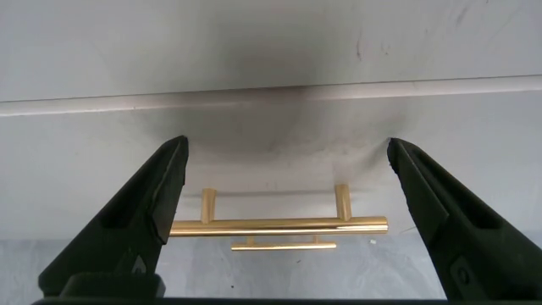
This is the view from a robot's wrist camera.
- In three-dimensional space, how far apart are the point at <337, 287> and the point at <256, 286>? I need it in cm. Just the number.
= 17.6
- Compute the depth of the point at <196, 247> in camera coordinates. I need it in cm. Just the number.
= 65.8
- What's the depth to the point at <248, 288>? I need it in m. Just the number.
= 0.610
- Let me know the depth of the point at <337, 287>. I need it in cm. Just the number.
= 58.8
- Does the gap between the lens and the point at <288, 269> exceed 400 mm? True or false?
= True
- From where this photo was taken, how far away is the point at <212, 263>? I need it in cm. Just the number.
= 64.1
